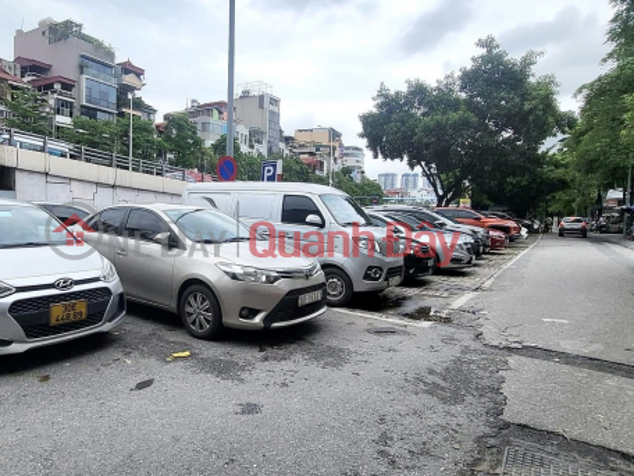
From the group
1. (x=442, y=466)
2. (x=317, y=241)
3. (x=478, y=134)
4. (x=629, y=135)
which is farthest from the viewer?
(x=478, y=134)

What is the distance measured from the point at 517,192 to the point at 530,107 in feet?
59.3

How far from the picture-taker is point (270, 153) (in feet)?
239

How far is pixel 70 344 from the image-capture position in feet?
15.9

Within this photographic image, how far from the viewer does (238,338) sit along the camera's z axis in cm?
541

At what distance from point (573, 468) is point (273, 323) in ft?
9.40

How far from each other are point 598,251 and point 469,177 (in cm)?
1045

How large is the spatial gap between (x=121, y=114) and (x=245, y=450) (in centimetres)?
5349

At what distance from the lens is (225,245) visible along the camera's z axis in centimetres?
564

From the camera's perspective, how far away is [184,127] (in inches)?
1537

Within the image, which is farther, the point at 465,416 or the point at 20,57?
the point at 20,57

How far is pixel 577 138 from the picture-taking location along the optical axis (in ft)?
103

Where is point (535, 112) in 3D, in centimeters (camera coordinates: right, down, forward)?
(1109, -656, 2673)

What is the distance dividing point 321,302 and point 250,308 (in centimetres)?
100

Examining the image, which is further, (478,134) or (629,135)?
(478,134)

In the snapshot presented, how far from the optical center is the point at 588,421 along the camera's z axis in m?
3.84

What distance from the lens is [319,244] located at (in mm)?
7638

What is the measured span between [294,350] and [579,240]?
28.7 meters

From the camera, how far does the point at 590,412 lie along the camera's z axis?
3992mm

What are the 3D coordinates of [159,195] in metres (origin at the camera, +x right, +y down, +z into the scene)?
(-11.00, -2.95, 31.98)

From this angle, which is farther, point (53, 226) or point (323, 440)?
point (53, 226)

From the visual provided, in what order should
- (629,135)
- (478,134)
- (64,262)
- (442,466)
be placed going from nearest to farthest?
1. (442,466)
2. (64,262)
3. (629,135)
4. (478,134)

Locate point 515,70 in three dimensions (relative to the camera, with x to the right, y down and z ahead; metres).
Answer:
(10.16, -8.85, 26.93)
